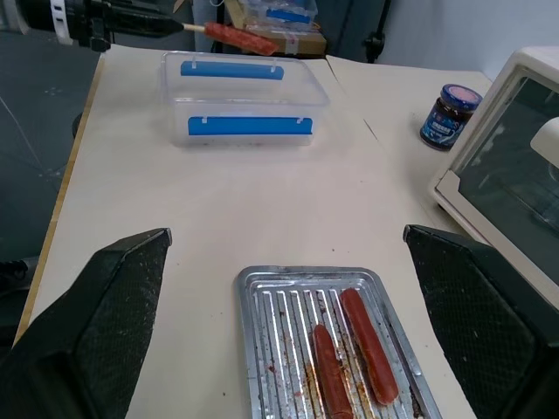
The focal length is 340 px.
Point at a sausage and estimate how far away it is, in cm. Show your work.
Location: (381, 377)
Endpoints: (349, 288), (390, 403)
Size in the image = sqrt((390 - 349)^2 + (403 - 288)^2) = 122 px
Real size: about 9.0 cm
Depth = focal length * real size / size in the image = 340 * 9.0 / 122 = 25.1 cm
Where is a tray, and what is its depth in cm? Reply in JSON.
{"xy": [284, 300], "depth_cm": 28.4}
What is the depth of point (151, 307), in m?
0.087
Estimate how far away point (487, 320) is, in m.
0.066
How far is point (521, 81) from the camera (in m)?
0.309
